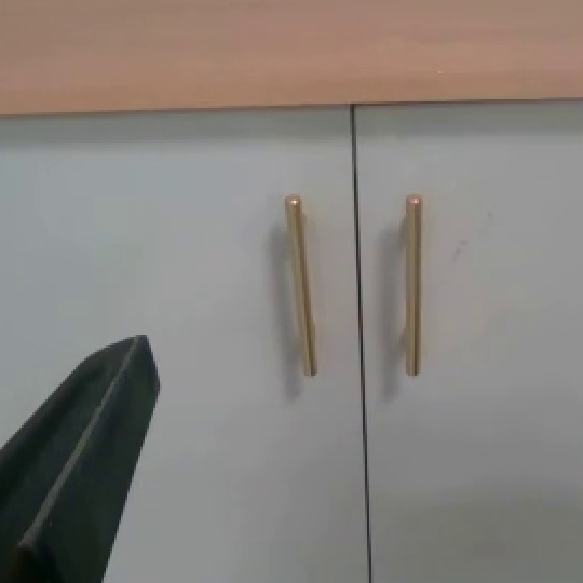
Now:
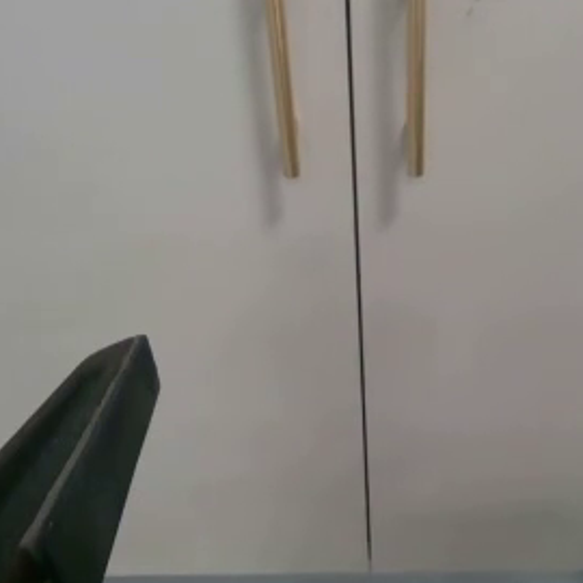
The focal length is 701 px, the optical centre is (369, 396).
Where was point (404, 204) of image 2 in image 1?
[405, 386]
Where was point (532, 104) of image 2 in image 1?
[510, 313]
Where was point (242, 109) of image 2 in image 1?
[268, 317]
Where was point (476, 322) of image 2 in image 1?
[464, 467]
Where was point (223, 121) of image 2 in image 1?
[252, 326]
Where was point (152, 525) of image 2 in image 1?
out of view
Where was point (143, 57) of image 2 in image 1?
[186, 281]
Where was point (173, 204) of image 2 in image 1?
[209, 383]
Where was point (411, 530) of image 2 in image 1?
out of view
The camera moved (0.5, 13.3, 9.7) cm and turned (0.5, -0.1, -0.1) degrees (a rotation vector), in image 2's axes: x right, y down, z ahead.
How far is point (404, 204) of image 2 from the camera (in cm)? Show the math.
In image 1: (405, 386)
Lens distortion: small
Corrected for the turn = (405, 386) rotated by (-0.5, 0.1, 0.1) degrees = (406, 392)
Disparity in y = 392 − 204 = 188 px
Pixels from centre = 392 − 396 = -4 px
Depth = (focal length × move down − pixels from centre × move ahead) / disparity = (701 × 13.3 − (-4) × 9.7) / 188 = (9323.3 − (-38.8)) / 188 = 9362.1 / 188 = 49.8 cm
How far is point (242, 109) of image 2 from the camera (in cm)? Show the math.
In image 1: (268, 317)
Lens distortion: small
Corrected for the turn = (268, 317) rotated by (-0.5, 0.1, 0.1) degrees = (269, 323)
Disparity in y = 323 − 109 = 214 px
Pixels from centre = 323 − 396 = -73 px
Depth = (focal length × move down − pixels from centre × move ahead) / disparity = (701 × 13.3 − (-73) × 9.7) / 214 = (9323.3 − (-708.1)) / 214 = 10031.4 / 214 = 46.9 cm
